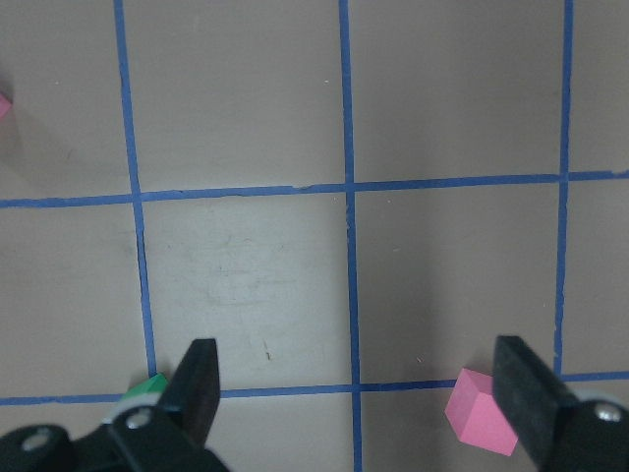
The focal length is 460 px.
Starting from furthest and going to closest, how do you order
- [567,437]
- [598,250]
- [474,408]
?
1. [598,250]
2. [474,408]
3. [567,437]

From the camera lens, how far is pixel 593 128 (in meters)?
0.51

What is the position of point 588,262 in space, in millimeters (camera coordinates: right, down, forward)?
(306, 32, 528)

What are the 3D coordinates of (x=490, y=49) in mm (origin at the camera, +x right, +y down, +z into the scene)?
(182, -199, 495)

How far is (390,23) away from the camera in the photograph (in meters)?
0.49

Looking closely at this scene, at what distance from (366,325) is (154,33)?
0.40 m

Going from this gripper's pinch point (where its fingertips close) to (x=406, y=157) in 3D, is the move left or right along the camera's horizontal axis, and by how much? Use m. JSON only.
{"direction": "right", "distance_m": 0.082}

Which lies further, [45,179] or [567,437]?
[45,179]

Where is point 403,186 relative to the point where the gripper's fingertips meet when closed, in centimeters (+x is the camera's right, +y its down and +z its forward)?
(7.9, -9.3, 35.5)

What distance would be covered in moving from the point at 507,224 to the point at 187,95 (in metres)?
0.38

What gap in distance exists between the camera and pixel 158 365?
21.32 inches

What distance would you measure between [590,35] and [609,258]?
0.25 m

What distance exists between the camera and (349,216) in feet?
1.70

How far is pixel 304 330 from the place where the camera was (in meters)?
0.54

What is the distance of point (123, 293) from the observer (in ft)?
1.74

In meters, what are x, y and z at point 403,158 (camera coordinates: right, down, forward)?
(0.090, -0.084, 0.510)

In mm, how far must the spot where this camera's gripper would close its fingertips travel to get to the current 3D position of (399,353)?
404

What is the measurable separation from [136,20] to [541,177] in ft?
1.55

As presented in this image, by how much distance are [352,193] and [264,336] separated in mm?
195

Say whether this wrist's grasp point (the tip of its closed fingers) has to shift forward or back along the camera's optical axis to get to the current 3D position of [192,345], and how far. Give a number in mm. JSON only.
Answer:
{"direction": "back", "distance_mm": 24}

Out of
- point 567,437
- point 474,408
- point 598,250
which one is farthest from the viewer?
point 598,250

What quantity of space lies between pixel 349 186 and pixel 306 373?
0.23 meters

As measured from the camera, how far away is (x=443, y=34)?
0.49 m

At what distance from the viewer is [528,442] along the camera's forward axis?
4.71 inches

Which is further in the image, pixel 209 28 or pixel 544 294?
pixel 544 294

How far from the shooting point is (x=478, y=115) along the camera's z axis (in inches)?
19.85
